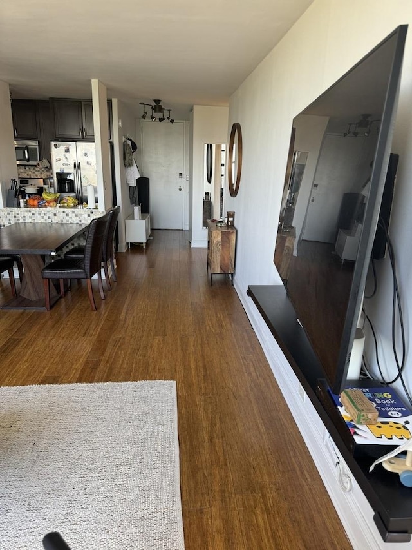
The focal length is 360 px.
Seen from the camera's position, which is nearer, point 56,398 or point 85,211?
point 56,398

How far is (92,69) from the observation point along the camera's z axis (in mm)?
3943

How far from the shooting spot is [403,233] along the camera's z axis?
4.27 ft

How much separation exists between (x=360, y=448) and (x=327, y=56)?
1895 mm

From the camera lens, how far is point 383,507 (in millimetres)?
886

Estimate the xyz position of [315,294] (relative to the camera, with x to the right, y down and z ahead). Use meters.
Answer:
(0.42, 0.08, 1.40)

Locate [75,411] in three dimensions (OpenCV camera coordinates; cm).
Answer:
(-81, 85, 226)

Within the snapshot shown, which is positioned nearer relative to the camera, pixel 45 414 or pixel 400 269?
pixel 400 269

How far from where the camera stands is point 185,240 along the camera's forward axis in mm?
7371

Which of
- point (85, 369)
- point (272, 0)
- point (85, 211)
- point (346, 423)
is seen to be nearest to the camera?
point (346, 423)

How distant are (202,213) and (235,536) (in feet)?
18.2

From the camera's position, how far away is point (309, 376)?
1.41 m

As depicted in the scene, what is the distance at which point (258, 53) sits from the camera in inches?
125

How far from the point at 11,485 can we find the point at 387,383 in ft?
5.83

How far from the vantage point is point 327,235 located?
1293 millimetres

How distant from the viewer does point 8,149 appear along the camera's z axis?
4875 mm

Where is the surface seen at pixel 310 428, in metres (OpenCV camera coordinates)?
(0.58, 0.84, 2.00)

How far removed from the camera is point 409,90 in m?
1.25

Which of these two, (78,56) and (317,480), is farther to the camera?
(78,56)

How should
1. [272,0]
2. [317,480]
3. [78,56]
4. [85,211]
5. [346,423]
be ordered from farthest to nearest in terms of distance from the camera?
1. [85,211]
2. [78,56]
3. [272,0]
4. [317,480]
5. [346,423]

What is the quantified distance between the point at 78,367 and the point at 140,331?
71 centimetres

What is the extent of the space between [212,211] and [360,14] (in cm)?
497

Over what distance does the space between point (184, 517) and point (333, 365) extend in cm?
105
